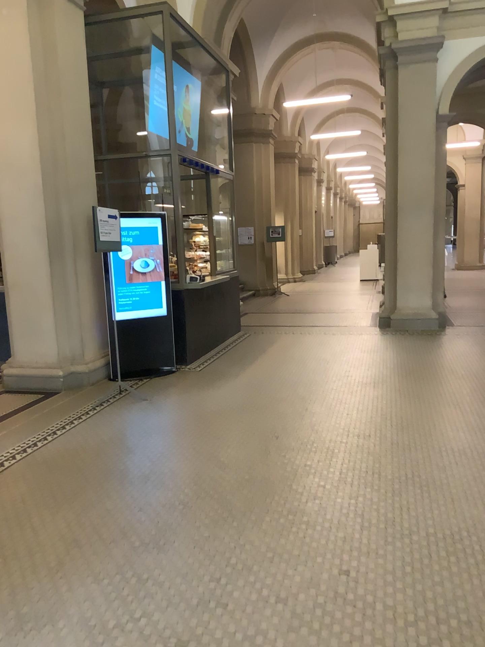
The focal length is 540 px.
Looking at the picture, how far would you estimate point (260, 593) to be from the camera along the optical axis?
2.26 meters

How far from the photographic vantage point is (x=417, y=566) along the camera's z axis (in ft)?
7.88

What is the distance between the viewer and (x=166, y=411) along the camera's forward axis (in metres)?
4.67

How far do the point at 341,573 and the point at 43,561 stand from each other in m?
1.40

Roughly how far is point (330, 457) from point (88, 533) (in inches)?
64.3

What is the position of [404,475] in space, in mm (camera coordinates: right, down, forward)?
(987, 943, 3305)

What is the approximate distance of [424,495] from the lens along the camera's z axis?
3.04 meters

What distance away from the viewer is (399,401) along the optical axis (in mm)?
4641

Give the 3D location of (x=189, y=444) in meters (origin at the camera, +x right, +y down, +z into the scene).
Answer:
(-0.39, 0.90, 3.92)

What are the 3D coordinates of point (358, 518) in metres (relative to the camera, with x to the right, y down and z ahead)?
(0.61, 1.03, 2.83)

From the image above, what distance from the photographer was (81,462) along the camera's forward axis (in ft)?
12.0

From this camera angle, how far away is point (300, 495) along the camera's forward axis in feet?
10.2

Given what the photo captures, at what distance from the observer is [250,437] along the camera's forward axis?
4.03 metres

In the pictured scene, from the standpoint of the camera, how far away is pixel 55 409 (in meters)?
4.86

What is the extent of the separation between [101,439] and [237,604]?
2.16 m

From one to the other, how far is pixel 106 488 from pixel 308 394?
2.26 meters

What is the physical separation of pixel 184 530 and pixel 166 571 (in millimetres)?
343
